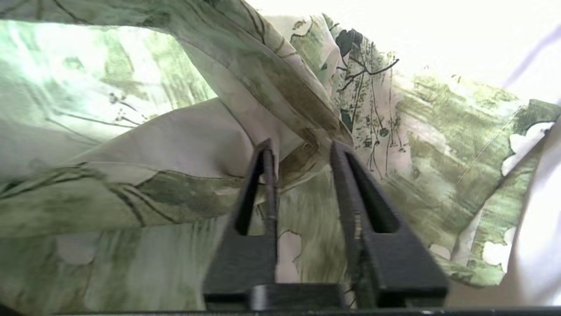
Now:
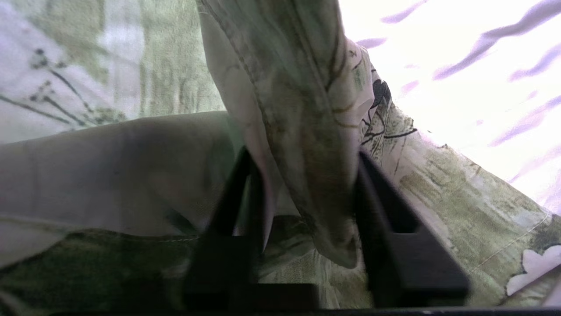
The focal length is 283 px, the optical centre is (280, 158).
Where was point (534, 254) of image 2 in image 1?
[518, 137]
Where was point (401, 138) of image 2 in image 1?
[388, 71]
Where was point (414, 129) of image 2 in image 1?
[397, 59]
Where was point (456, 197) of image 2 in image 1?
[445, 108]
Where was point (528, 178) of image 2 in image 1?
[505, 74]
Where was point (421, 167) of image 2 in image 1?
[411, 91]
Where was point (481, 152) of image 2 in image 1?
[458, 65]
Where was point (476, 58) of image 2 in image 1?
out of view
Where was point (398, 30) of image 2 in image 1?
out of view
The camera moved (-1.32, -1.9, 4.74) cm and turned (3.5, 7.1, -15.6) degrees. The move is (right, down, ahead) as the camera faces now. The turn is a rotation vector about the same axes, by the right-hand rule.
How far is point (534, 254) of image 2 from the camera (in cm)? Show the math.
In image 1: (518, 137)
Lens distortion: small
Without the rotation = (518, 137) rotated by (-3.5, -7.1, 15.6) degrees = (460, 210)
Disparity in x = 460 − 534 = -74 px
Pixels from centre = 460 − 280 = 180 px
Depth = (focal length × move right − pixels from centre × move ahead) ÷ disparity = (283 × (-1.32) − 180 × 4.74) ÷ (-74) = (-373.56 − 853.2) ÷ (-74) = -1226.76 ÷ (-74) = 16.6 cm
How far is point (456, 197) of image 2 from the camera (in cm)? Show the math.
In image 1: (445, 108)
Lens distortion: small
Without the rotation = (445, 108) rotated by (-3.5, -7.1, 15.6) degrees = (405, 166)
Disparity in x = 405 − 456 = -51 px
Pixels from centre = 405 − 280 = 125 px
Depth = (focal length × move right − pixels from centre × move ahead) ÷ disparity = (283 × (-1.32) − 125 × 4.74) ÷ (-51) = (-373.56 − 592.5) ÷ (-51) = -966.06 ÷ (-51) = 18.9 cm
